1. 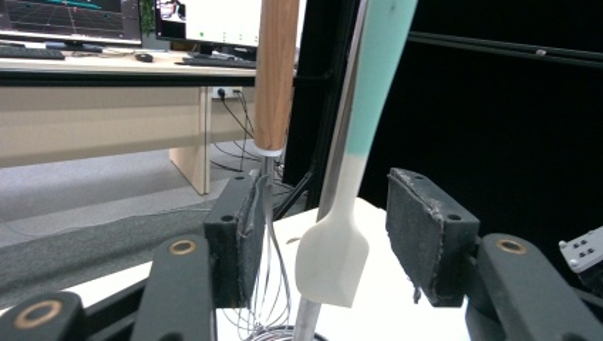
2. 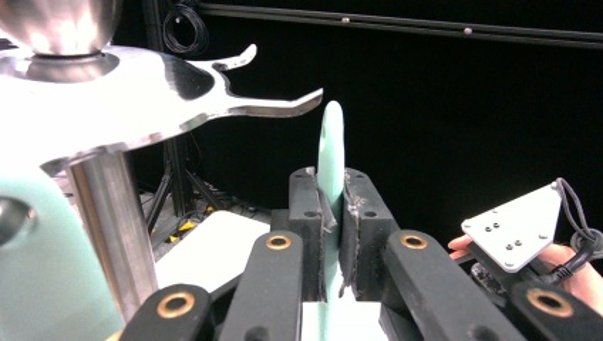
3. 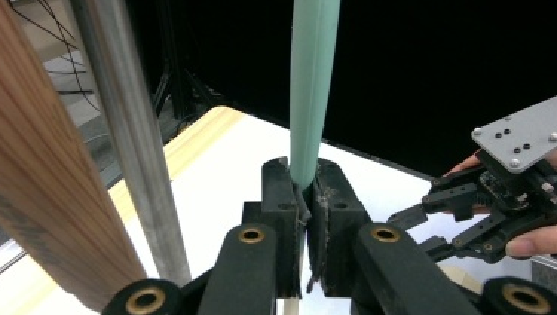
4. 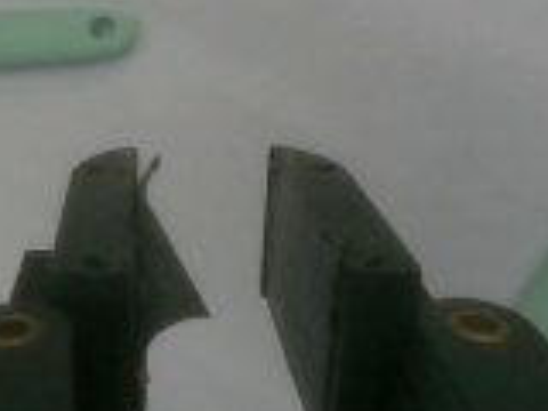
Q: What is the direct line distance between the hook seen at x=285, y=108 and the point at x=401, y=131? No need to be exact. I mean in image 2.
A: 1.1m
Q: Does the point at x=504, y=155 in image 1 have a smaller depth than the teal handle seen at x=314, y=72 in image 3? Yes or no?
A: No
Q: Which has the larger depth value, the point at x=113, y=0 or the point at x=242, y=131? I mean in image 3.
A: The point at x=242, y=131
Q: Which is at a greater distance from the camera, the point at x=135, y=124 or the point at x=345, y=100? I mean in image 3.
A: The point at x=345, y=100
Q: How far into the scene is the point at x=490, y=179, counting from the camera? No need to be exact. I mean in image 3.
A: 0.3m
